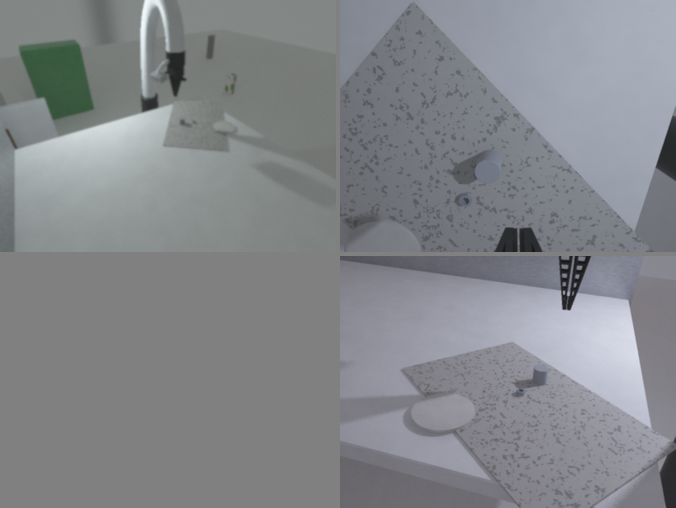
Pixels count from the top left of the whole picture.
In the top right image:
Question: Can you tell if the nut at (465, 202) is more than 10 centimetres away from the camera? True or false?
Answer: true

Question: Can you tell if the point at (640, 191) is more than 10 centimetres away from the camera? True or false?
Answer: true

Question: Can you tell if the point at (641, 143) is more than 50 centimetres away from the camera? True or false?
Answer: false

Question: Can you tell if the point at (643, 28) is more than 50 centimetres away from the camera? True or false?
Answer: false

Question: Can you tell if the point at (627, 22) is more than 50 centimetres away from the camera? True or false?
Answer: false

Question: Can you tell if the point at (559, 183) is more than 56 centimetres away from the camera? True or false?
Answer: false

